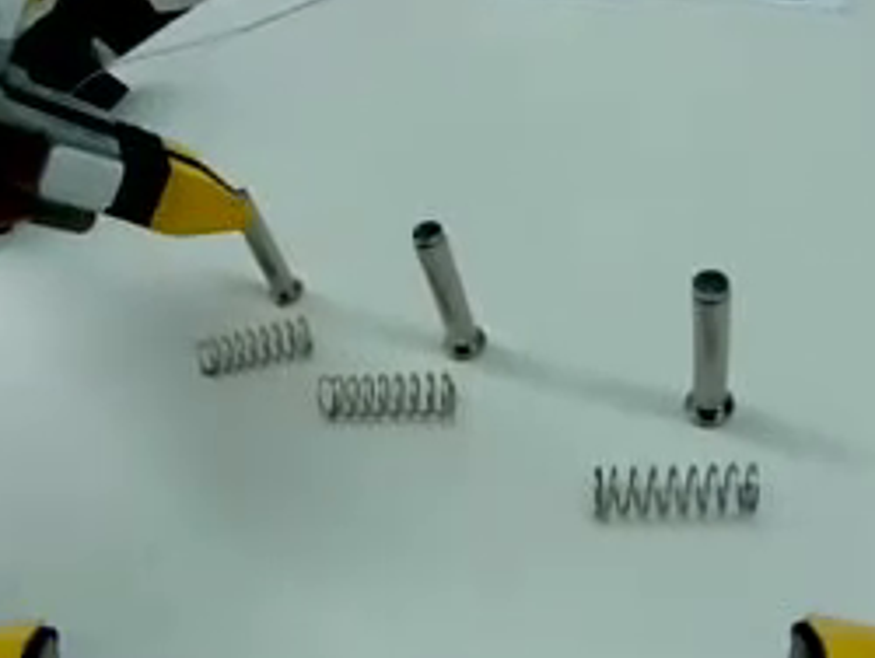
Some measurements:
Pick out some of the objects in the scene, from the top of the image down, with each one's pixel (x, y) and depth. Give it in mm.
- metal pin: [463, 337]; 281 mm
- metal spring: [285, 341]; 318 mm
- metal spring: [390, 397]; 274 mm
- metal pin: [708, 400]; 226 mm
- metal spring: [617, 491]; 217 mm

